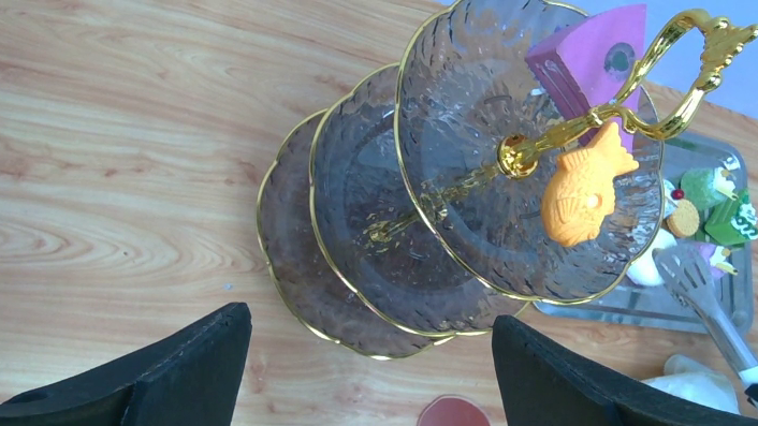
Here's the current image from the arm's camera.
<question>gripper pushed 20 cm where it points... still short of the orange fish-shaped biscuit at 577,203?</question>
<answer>No</answer>
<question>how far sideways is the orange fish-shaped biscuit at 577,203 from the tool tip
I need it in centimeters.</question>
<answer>10.0 cm to the right</answer>
